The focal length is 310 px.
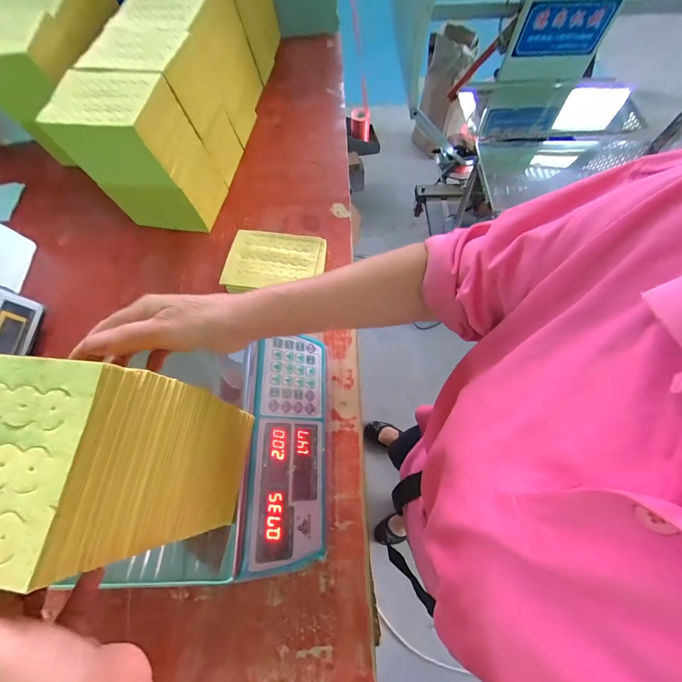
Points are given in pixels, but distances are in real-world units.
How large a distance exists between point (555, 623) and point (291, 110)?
3.198ft

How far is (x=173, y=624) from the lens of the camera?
0.373 m

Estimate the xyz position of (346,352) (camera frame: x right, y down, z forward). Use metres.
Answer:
(0.009, 0.019, 0.503)

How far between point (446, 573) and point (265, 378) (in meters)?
0.286

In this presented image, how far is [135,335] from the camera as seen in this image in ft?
0.781

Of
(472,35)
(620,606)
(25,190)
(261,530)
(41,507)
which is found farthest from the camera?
(472,35)

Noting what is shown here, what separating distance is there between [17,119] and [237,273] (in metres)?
0.530

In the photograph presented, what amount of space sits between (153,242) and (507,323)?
2.140 ft

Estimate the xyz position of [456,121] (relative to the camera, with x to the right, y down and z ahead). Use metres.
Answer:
(0.633, -1.198, 1.683)

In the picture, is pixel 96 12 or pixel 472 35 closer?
pixel 96 12

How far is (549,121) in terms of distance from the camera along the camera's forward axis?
1174 mm

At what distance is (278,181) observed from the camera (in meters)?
0.701

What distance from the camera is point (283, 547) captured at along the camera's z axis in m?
0.355

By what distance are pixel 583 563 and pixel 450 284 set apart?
0.232m

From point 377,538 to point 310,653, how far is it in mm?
860

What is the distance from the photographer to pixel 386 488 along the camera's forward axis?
1.206 metres

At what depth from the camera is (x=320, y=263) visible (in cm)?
55.2

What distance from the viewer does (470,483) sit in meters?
0.232

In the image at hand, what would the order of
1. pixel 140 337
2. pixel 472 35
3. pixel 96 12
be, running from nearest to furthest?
pixel 140 337 < pixel 96 12 < pixel 472 35

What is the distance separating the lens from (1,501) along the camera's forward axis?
15.8 centimetres

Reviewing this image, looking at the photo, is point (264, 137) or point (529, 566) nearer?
point (529, 566)

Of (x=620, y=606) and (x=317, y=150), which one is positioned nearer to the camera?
(x=620, y=606)

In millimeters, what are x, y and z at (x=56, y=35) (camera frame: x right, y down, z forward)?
(-502, -538, 543)
